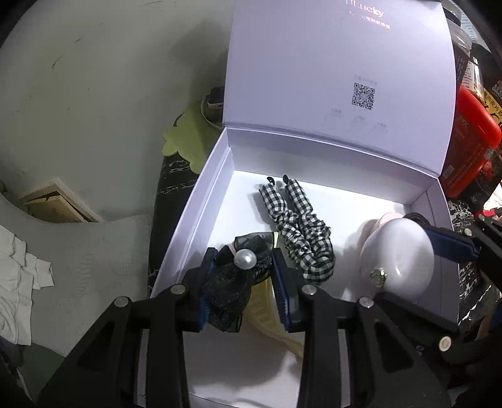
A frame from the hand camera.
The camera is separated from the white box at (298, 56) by 0.11 meters.
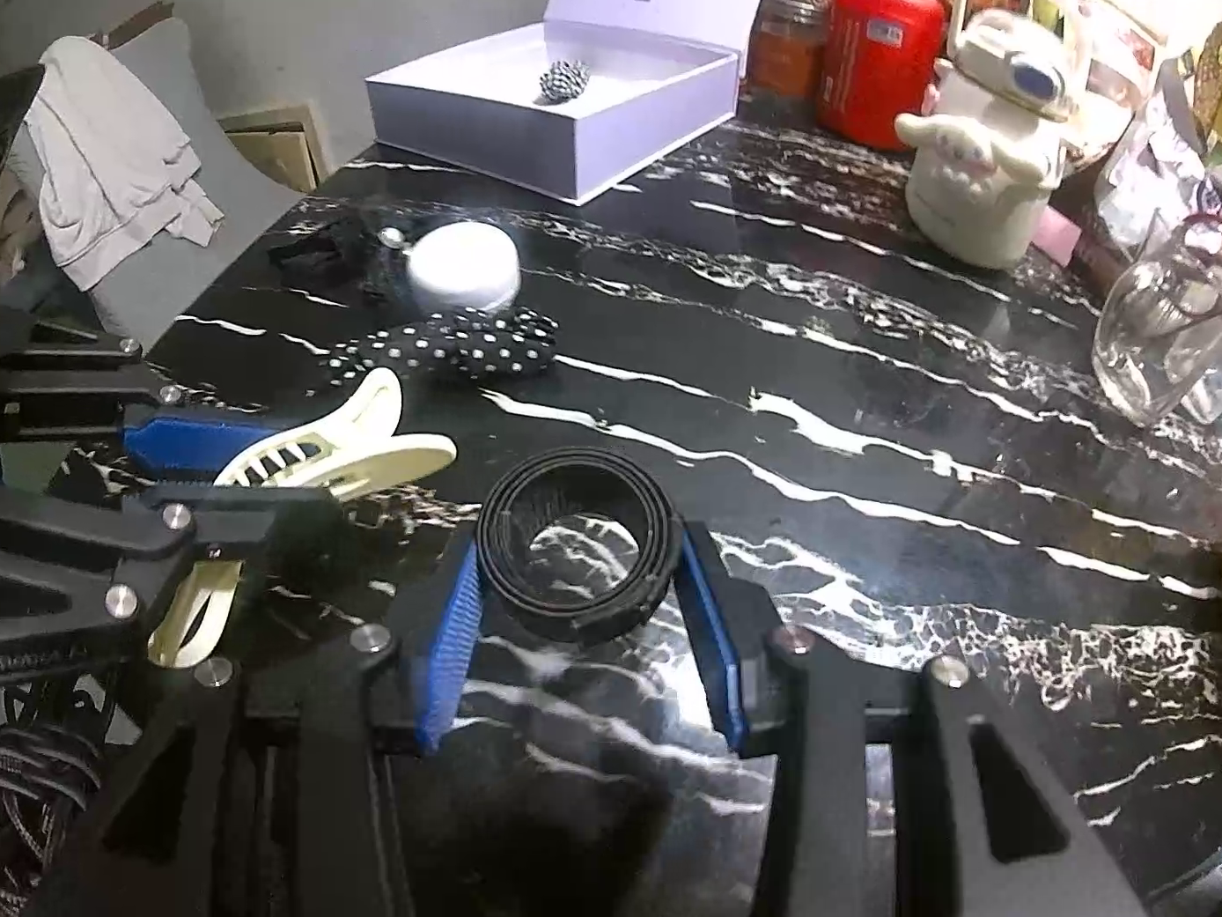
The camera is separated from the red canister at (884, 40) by 0.31 meters.
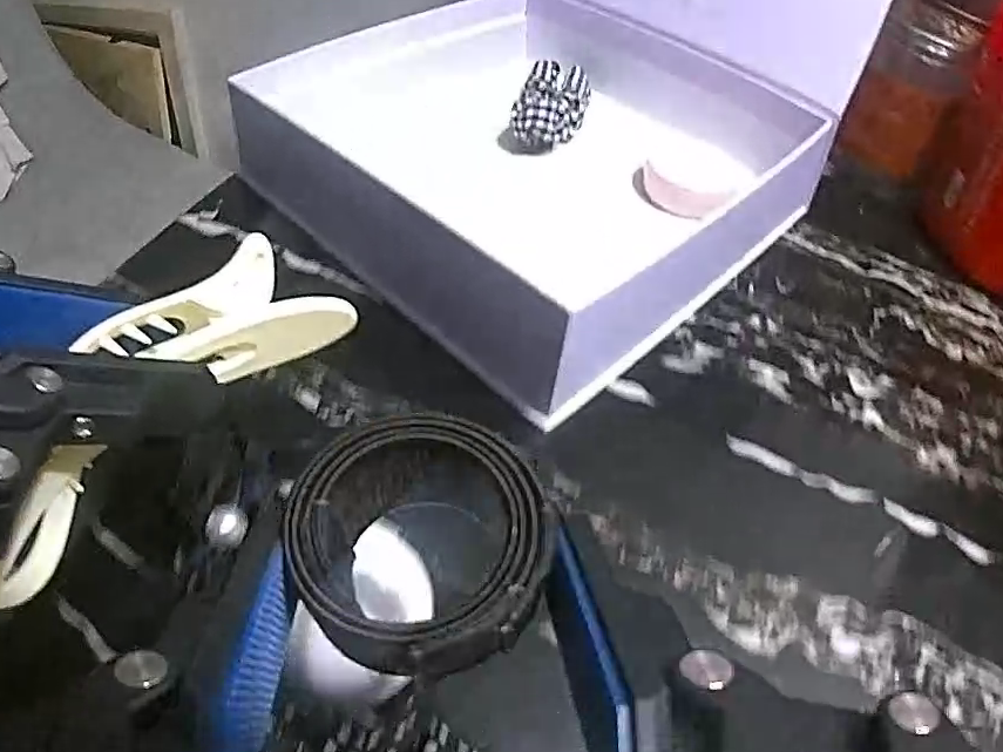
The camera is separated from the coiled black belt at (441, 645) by 0.10 meters.
